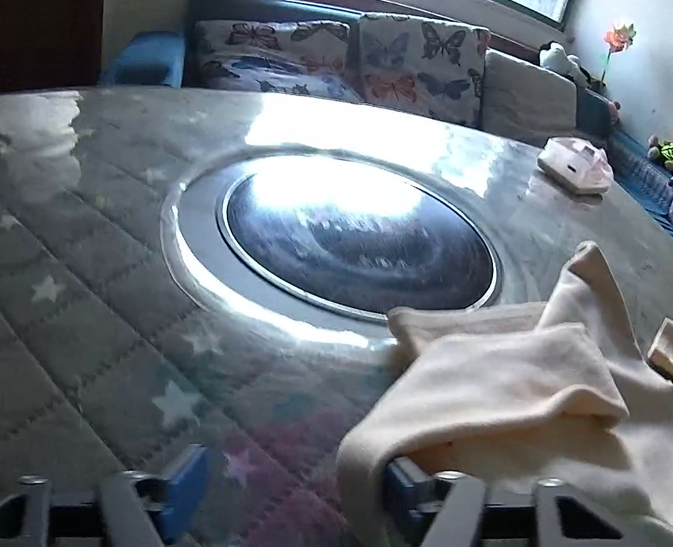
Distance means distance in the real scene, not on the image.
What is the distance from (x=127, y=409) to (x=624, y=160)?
2764mm

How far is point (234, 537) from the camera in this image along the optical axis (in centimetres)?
16.2

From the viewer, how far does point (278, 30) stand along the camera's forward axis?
167.0 centimetres

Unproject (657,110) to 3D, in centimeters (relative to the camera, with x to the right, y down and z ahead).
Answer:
(189.2, -103.0, 213.5)

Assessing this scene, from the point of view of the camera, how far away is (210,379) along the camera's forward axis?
0.224 m

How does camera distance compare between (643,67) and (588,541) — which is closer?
(588,541)

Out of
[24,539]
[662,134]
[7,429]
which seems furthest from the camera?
[662,134]

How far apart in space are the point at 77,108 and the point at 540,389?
57.3 cm

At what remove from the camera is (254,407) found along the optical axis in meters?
0.216

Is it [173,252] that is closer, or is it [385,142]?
[173,252]

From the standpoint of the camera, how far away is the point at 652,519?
0.549 ft

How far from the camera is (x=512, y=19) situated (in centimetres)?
262.1

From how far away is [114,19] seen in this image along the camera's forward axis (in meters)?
1.615

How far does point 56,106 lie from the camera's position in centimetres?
49.2

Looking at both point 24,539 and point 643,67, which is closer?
point 24,539

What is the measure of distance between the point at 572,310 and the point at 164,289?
0.281 meters

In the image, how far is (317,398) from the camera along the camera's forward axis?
0.230 metres

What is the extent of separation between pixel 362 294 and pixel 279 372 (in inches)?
3.75

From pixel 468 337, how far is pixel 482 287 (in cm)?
12.3

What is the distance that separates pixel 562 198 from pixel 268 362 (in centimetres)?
51.6

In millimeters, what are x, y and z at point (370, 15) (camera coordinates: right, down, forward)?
(165, -1108, 1766)

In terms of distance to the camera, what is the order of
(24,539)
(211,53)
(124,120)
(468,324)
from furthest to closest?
1. (211,53)
2. (124,120)
3. (468,324)
4. (24,539)

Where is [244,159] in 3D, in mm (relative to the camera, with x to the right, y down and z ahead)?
(-88, -114, 444)
